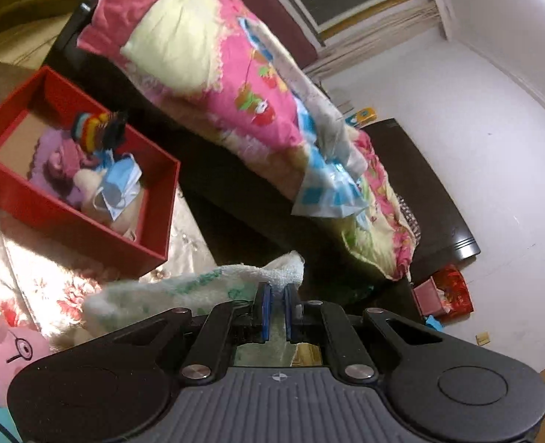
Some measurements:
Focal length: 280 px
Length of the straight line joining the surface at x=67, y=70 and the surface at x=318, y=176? Roughly 64.8 cm.
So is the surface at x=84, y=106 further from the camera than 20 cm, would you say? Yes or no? Yes.
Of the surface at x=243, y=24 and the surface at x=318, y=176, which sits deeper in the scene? The surface at x=243, y=24.
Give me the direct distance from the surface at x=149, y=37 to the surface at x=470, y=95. Roughly 291.3 cm.
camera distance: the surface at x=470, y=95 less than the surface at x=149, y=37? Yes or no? No.
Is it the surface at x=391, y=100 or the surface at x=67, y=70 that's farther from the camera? The surface at x=391, y=100.
